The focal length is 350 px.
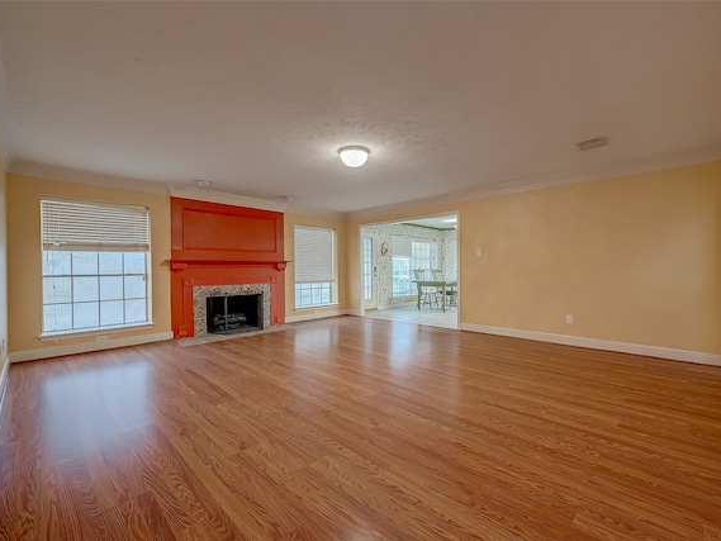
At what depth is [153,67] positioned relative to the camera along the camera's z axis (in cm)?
219

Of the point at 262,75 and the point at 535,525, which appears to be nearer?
the point at 535,525

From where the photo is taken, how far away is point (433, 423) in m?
2.40

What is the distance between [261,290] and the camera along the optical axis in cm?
633

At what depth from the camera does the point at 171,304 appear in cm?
531

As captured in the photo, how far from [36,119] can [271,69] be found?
2.27m

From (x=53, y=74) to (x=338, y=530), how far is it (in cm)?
313

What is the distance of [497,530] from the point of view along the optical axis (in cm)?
143

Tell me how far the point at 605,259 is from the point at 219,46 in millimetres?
4720

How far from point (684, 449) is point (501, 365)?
1795 mm

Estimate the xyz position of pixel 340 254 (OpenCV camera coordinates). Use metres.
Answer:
(-0.45, -0.37, 7.79)

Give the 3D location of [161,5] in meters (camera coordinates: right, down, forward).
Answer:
(-0.96, -1.28, 1.69)

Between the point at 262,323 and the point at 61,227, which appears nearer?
the point at 61,227

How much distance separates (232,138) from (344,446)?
2894 millimetres

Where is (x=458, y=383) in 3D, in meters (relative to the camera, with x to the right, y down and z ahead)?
(0.92, 1.06, 3.22)

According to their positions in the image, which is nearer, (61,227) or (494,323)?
(61,227)

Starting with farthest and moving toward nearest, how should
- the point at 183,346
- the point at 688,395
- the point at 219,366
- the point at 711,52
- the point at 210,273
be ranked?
the point at 210,273 → the point at 183,346 → the point at 219,366 → the point at 688,395 → the point at 711,52

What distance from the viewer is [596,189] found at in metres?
4.42

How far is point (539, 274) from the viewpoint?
16.2ft

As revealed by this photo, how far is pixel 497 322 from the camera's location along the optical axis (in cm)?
540

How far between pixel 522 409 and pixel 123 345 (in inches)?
198

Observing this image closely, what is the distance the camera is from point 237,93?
8.22ft

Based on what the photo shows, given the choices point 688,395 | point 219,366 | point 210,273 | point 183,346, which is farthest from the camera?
point 210,273
